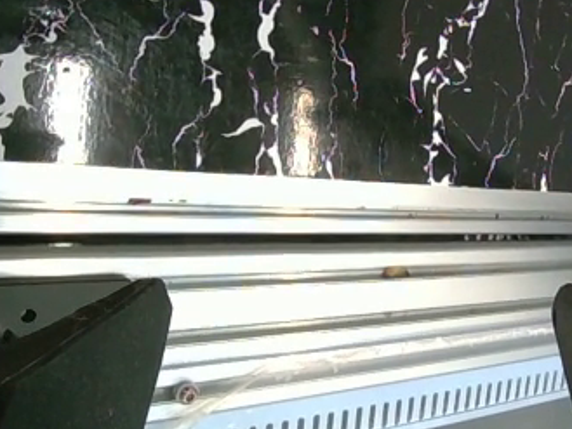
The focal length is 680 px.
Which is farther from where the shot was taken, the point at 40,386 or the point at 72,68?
the point at 72,68

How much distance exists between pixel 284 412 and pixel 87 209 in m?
0.166

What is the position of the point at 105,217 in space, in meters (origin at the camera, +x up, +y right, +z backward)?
(-0.002, -0.085, -0.337)

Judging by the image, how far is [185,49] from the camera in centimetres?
33.9

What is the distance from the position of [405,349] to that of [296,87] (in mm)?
189

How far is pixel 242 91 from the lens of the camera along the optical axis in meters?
0.358

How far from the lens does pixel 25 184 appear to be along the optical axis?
315 millimetres

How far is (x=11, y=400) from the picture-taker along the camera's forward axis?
89mm

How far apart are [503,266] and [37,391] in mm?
434

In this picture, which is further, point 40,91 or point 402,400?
point 402,400

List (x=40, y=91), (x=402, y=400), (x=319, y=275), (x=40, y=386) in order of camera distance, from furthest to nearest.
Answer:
1. (x=402, y=400)
2. (x=319, y=275)
3. (x=40, y=91)
4. (x=40, y=386)

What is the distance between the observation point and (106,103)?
1.069ft

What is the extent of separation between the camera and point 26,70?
1.007ft

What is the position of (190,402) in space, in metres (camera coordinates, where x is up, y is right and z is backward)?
(-0.099, -0.049, -0.366)

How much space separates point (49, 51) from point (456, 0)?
0.803ft

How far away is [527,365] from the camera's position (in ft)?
1.675

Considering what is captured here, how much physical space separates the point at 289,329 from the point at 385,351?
2.97 inches

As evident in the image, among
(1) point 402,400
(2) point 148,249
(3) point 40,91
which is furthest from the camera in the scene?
(1) point 402,400

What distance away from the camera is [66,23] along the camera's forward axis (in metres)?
0.312

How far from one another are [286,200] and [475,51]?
16.6 centimetres

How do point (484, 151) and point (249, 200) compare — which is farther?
point (484, 151)

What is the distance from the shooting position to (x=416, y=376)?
452 mm

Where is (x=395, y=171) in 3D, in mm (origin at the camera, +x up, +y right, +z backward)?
(27, 68, -416)
